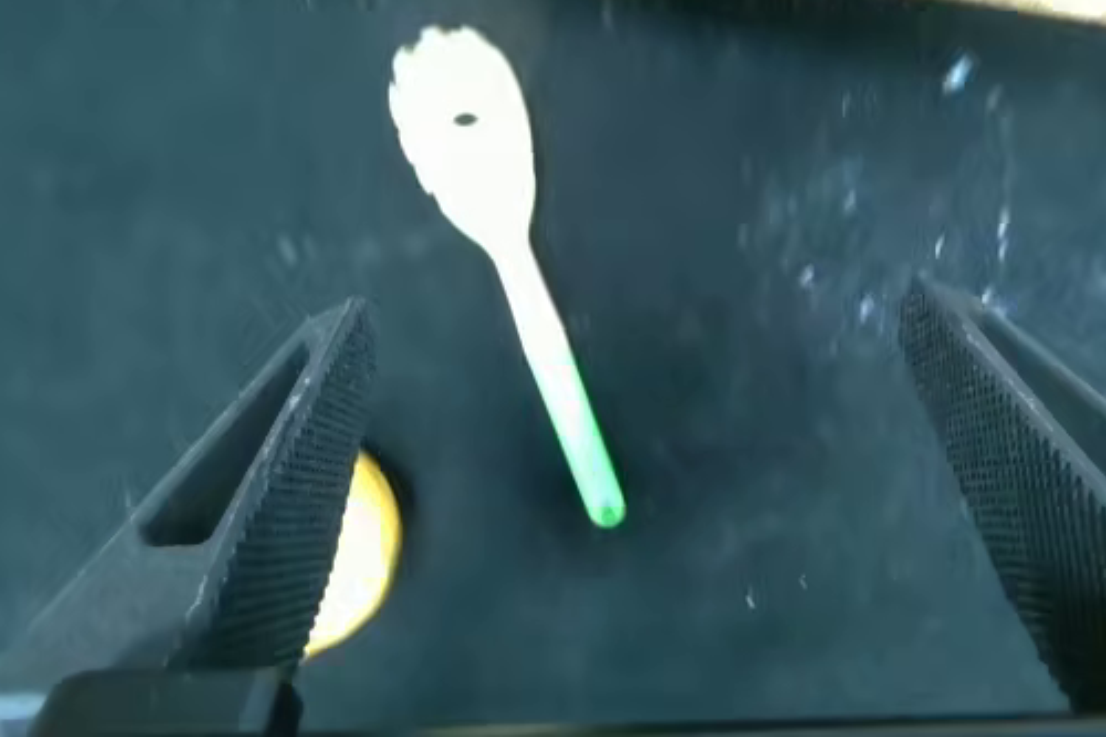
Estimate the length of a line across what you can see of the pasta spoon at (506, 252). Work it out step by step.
Physical size ≈ 17.8 cm
Endpoints: (431, 28), (597, 525)
Size in the image = √((597 − 431)² + (525 − 28)²) = 524 px
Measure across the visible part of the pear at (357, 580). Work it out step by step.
Physical size ≈ 5.3 cm
Endpoints: (341, 642), (386, 478)
Size in the image = √((386 − 341)² + (642 − 478)²) = 170 px
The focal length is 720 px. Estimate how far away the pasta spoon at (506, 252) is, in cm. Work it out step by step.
Distance from the camera = focal length × physical size ÷ size in the image = 720 × 17.8 ÷ 524 = 24.5 cm
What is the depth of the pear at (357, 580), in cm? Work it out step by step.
Distance from the camera = focal length × physical size ÷ size in the image = 720 × 5.3 ÷ 170 = 22.4 cm
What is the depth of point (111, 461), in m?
0.244
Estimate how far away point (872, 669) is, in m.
0.321
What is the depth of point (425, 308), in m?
0.238
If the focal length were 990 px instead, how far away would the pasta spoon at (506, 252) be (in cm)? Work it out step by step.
Distance from the camera = focal length × physical size ÷ size in the image = 990 × 17.8 ÷ 524 = 33.6 cm
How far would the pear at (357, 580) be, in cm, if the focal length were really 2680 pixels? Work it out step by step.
Distance from the camera = focal length × physical size ÷ size in the image = 2680 × 5.3 ÷ 170 = 83.6 cm
